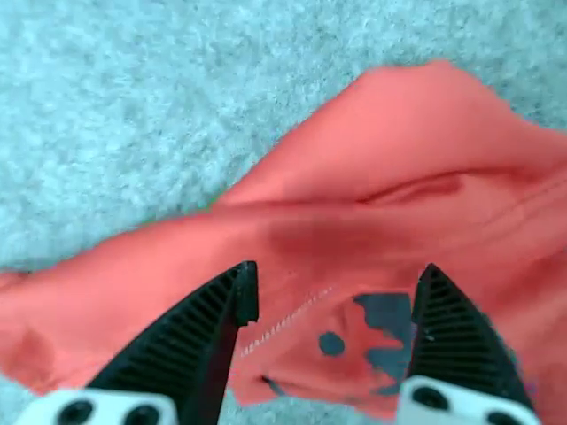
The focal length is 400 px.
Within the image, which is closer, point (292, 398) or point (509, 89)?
point (509, 89)

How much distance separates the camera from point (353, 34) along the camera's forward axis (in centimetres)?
14.1

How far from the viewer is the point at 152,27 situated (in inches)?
5.50

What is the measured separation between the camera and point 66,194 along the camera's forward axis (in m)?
0.164

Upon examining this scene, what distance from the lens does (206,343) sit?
9.5 centimetres

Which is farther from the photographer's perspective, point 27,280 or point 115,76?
point 27,280

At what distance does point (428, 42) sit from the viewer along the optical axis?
14.3 centimetres

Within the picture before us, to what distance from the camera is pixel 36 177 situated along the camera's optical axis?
0.161 meters

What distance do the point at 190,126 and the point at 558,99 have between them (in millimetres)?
139

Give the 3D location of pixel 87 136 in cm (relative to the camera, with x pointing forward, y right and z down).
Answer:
(15.4, -7.1, -2.7)

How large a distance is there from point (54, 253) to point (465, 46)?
18.2cm

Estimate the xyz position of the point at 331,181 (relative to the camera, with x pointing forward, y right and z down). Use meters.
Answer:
(0.149, 0.022, -0.010)

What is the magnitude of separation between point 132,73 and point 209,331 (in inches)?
3.85

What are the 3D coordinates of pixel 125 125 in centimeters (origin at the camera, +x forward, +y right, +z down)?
(15.3, -5.6, -3.1)

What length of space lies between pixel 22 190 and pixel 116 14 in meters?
0.080

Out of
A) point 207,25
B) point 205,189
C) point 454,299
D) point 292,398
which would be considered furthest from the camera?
point 292,398

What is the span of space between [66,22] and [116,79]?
2.3 cm

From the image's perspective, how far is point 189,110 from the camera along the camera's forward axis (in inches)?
5.92

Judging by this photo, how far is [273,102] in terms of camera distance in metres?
0.149

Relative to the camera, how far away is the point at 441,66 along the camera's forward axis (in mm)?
138

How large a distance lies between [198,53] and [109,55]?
3.2cm

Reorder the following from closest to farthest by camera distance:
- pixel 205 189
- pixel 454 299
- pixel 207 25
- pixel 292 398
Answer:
pixel 454 299 < pixel 207 25 < pixel 205 189 < pixel 292 398

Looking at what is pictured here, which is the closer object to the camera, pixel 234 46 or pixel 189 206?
pixel 234 46
